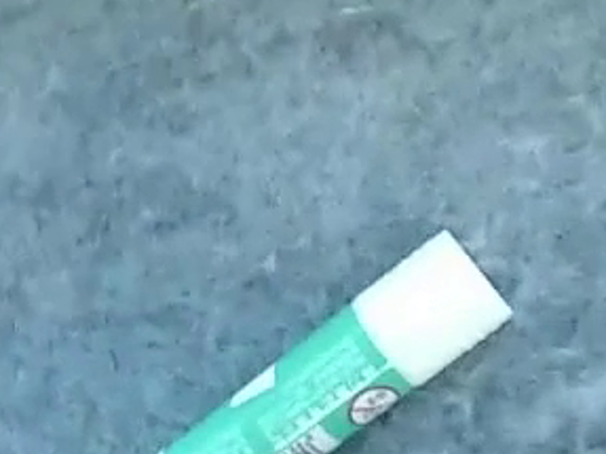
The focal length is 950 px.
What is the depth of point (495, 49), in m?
0.188
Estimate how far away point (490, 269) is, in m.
0.181
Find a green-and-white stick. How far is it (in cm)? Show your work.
Position in the image: (326, 404)
Opposite edges: (278, 357), (343, 443)
Size in pixels = sqrt((343 - 278)**2 + (443 - 357)**2) = 108 px
Physical size ~ 2.0 cm
Depth = focal length * physical size / size in pixels = 950 * 2.0 / 108 = 17.6 cm
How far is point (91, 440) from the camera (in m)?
0.211
